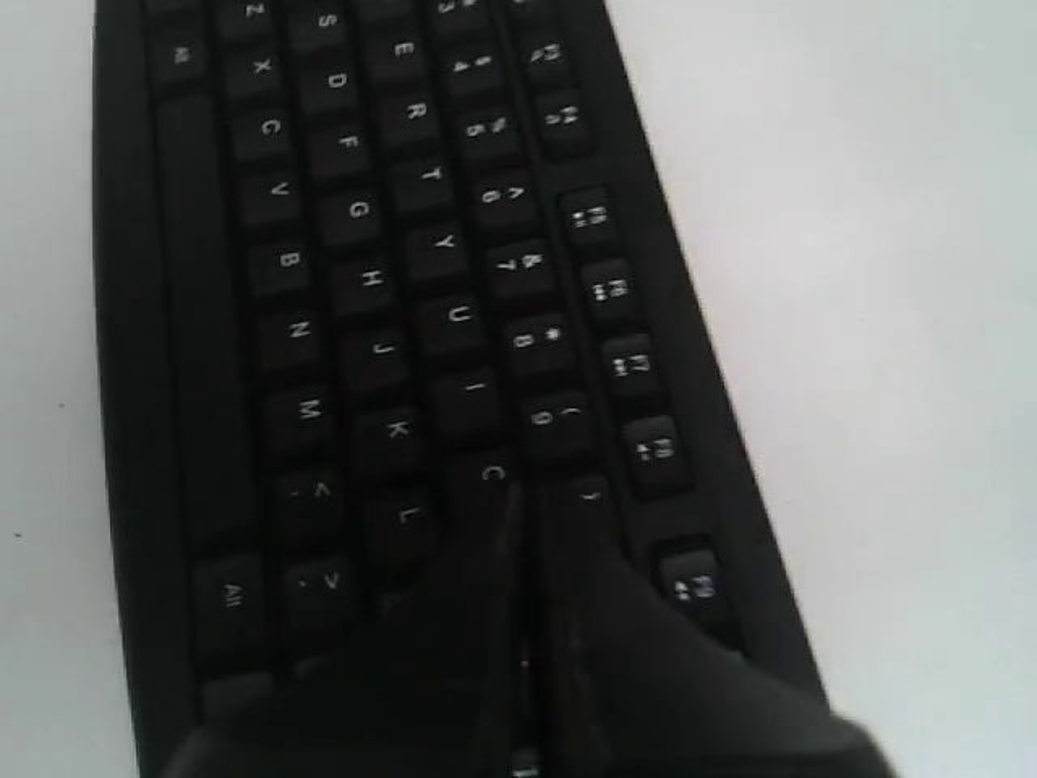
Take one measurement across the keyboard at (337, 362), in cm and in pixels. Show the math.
Real size ≈ 14.4 cm
Edge pixels: (103, 391), (701, 318)
Size in the image = √((701 - 103)² + (391 - 318)²) = 602 px
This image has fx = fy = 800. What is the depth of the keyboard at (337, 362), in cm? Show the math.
Depth = focal length · real size / size in the image = 800 · 14.4 / 602 = 19.1 cm
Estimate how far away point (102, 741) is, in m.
0.181
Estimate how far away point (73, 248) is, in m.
0.220
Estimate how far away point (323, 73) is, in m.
0.210
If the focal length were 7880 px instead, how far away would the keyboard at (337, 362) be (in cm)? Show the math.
Depth = focal length · real size / size in the image = 7880 · 14.4 / 602 = 188.5 cm
